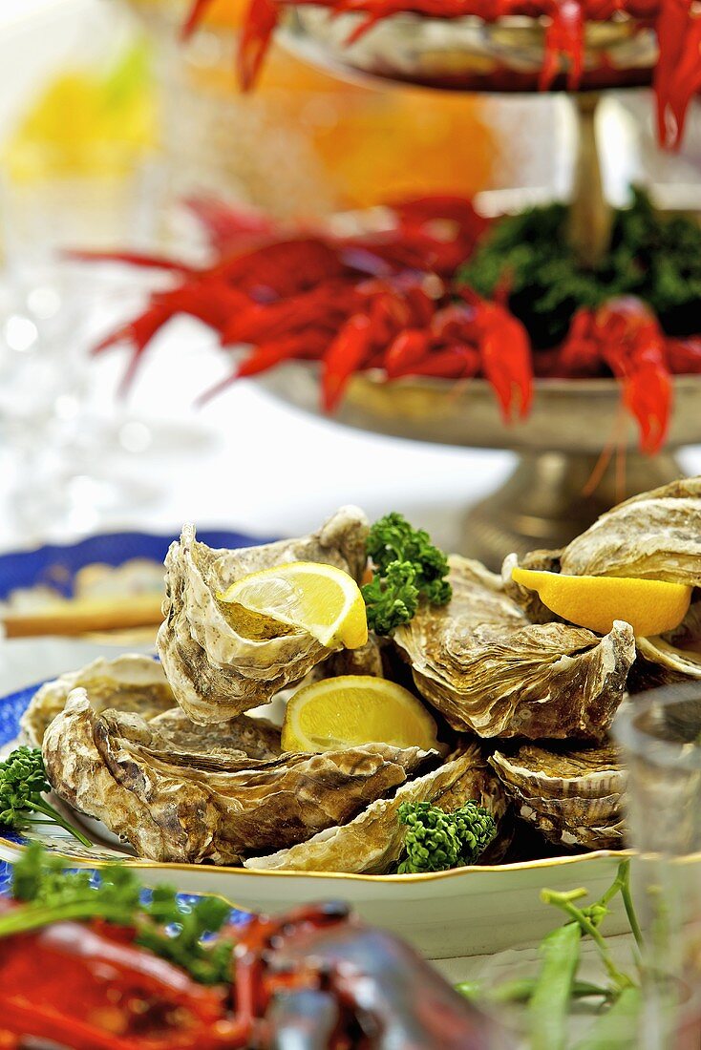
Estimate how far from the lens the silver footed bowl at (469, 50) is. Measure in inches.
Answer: 36.8 in.
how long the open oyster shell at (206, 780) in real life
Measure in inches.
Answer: 4.4 in.
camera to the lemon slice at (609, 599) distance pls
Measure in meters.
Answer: 0.644 m.
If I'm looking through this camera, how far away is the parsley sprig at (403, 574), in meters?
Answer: 0.667 m.
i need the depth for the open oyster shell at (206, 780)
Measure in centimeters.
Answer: 63.2 cm.
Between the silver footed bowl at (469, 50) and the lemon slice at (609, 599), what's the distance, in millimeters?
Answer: 381 mm.
